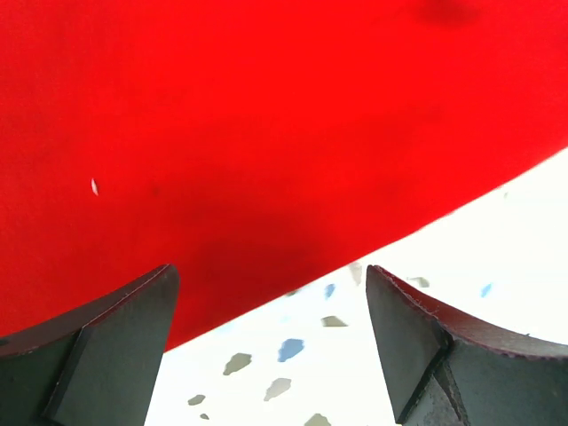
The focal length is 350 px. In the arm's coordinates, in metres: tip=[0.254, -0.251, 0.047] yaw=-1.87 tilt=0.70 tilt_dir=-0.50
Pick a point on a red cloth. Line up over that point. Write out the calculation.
Red cloth: at (261, 142)
Spot straight below the gripper: (260, 248)
Gap right in the image ≈ 0.000 m
Gap up in the image ≈ 0.057 m
Image right, in the arm's axes = (cos(yaw), sin(yaw)) = (cos(-1.87), sin(-1.87)) = (-0.295, -0.956)
Image up, in the arm's axes = (-sin(yaw), cos(yaw)) = (0.956, -0.295)
Move = gap right × image right + gap up × image up = 0.000 × (-0.295, -0.956) + 0.057 × (0.956, -0.295) = (0.054, -0.017) m
Goal = tip + move = (0.254, -0.251) + (0.054, -0.017) = (0.308, -0.268) m
Length of the move = √(0.054² + (-0.017)²) = 0.057 m
Lined up already (within 0.02 m)? 0.057 ≥ 0.02, so no
